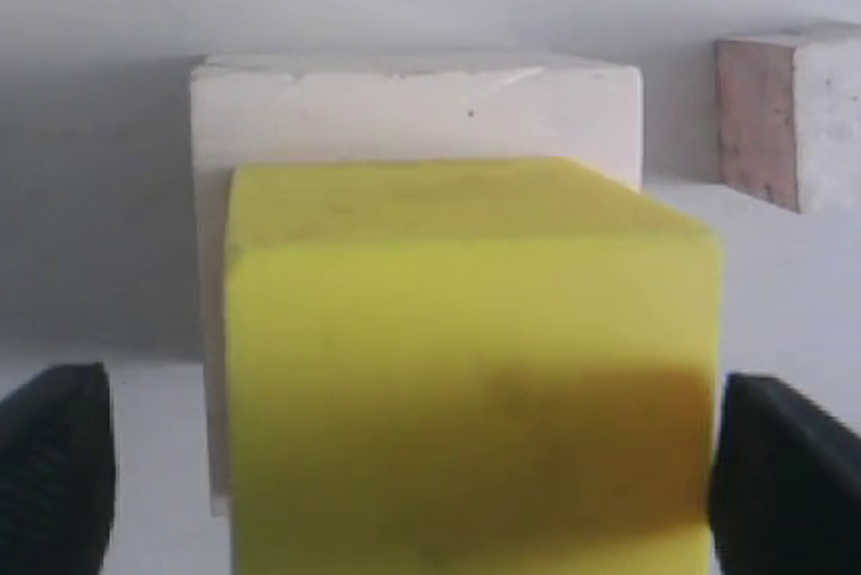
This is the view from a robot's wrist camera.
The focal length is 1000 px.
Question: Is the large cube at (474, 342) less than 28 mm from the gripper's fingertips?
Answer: yes

